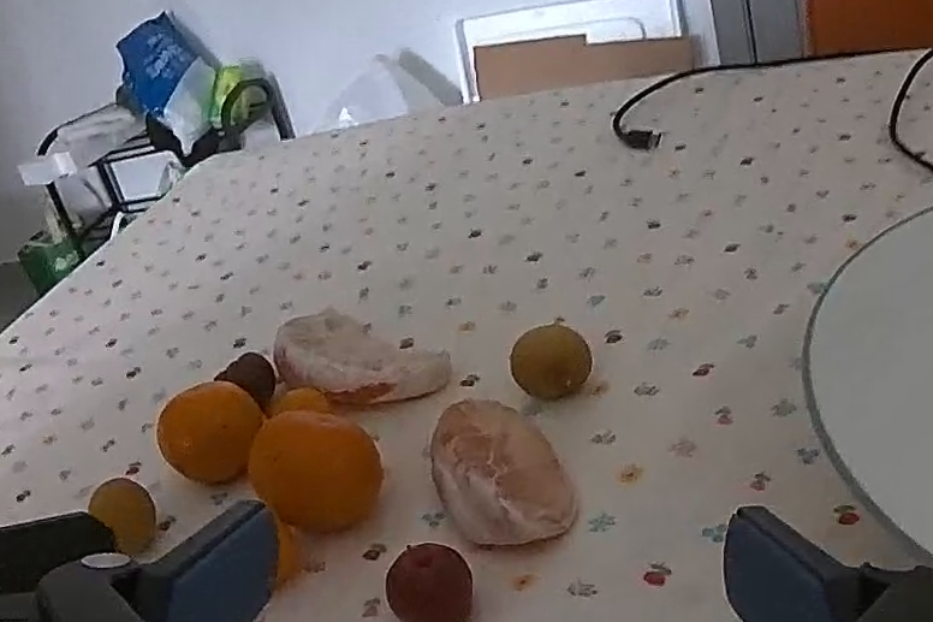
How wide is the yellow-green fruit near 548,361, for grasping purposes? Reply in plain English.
The real-world width of the yellow-green fruit near 548,361 is close to 2.8 cm.
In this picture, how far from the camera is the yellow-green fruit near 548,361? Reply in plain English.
The yellow-green fruit near 548,361 appears at a camera distance of 30.8 cm.
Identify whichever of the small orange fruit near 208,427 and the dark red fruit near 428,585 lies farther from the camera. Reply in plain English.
Between the small orange fruit near 208,427 and the dark red fruit near 428,585, the greater distance from the camera belongs to the small orange fruit.
